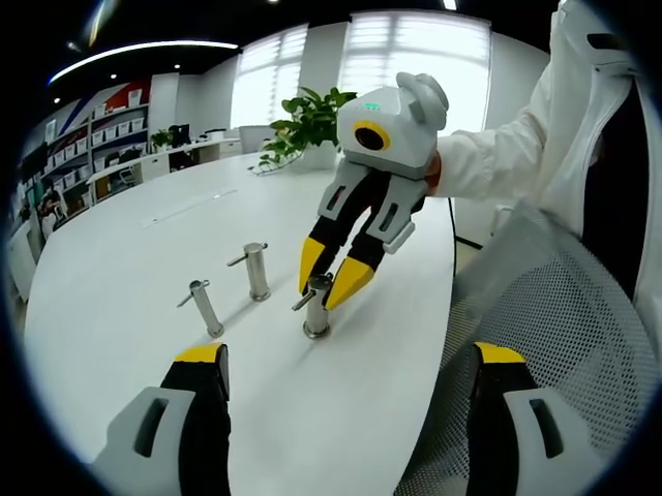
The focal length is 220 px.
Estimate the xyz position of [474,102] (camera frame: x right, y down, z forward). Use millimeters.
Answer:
(1344, -1548, 1569)

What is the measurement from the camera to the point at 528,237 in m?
0.200

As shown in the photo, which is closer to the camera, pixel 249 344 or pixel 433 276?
pixel 249 344

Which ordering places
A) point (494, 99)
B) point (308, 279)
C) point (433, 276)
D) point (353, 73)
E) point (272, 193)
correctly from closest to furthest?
point (308, 279) < point (433, 276) < point (272, 193) < point (494, 99) < point (353, 73)

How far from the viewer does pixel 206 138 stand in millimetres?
2729

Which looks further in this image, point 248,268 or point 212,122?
point 212,122

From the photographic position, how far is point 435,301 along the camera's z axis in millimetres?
268

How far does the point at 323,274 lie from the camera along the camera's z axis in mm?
194

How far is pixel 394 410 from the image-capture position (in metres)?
0.145

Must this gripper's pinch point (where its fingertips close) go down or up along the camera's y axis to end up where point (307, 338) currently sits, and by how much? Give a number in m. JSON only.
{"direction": "down", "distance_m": 0.027}

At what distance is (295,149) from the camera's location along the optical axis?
733mm

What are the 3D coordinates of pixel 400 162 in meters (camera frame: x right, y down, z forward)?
(0.043, -0.069, 0.155)

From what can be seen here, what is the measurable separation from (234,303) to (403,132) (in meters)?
0.236

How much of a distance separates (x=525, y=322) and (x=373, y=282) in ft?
0.650

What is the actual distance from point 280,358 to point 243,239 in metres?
0.229

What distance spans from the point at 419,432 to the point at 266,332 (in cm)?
17.2

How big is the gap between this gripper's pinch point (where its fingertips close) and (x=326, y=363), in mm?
80

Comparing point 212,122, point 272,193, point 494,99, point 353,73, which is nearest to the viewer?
point 272,193

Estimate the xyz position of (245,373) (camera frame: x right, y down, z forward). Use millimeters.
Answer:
(-87, 107, 157)

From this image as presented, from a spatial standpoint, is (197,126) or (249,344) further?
(197,126)

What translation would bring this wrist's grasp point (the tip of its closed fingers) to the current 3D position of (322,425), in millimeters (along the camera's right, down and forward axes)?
(-21, 76, 14)

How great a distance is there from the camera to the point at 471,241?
2.176 m

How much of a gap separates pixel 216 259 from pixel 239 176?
1.765 ft

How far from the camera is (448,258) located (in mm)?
365

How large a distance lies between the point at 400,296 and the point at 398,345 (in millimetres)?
78

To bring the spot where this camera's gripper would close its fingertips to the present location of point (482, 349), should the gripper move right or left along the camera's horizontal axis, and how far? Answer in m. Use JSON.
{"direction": "right", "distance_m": 0.066}

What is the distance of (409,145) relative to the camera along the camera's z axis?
0.438 ft
